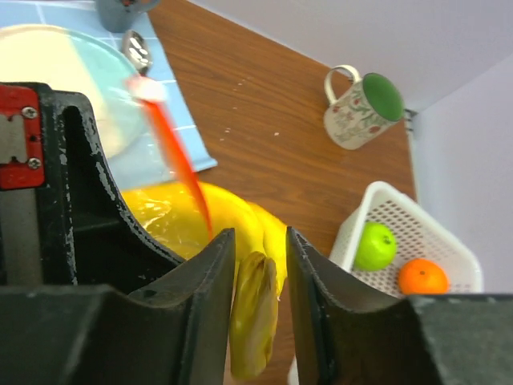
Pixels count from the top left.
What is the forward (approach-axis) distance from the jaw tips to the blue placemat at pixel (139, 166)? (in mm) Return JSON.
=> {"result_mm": 223}
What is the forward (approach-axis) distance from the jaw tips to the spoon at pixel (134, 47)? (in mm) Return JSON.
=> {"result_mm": 382}
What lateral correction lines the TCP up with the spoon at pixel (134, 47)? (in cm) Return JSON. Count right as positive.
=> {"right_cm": -18.9}
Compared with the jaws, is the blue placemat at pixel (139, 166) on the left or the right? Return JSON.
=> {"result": "left"}
